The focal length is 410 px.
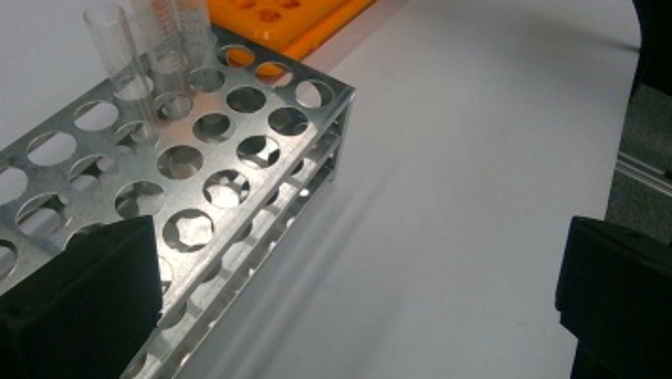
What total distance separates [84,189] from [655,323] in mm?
174

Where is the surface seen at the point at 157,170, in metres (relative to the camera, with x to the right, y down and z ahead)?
(-0.073, -0.008, 0.164)

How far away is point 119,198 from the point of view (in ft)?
0.513

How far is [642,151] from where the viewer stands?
1299 mm

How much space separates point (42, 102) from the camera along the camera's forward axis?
0.271m

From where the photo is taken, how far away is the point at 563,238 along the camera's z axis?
270 millimetres

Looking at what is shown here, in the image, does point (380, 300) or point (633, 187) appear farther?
point (633, 187)

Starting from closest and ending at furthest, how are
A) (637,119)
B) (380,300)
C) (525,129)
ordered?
1. (380,300)
2. (525,129)
3. (637,119)

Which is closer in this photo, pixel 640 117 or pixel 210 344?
pixel 210 344

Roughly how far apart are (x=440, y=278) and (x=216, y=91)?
0.526ft

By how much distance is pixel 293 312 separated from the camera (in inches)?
8.45

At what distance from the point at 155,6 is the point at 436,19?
0.293 metres

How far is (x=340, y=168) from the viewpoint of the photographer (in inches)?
10.85

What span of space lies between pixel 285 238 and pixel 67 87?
0.194 metres

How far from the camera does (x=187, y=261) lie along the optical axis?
14.5cm

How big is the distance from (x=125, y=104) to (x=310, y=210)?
0.118 metres

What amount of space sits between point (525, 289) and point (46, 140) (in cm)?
26.0

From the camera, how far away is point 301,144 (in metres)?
0.185

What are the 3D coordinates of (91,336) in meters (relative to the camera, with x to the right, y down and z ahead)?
(-0.040, 0.024, 0.064)

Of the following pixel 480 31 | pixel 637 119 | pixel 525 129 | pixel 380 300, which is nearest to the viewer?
pixel 380 300

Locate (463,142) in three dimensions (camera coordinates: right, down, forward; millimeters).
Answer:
(93, -34, 306)

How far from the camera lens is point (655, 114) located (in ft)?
4.620

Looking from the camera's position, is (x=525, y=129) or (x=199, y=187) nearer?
(x=199, y=187)
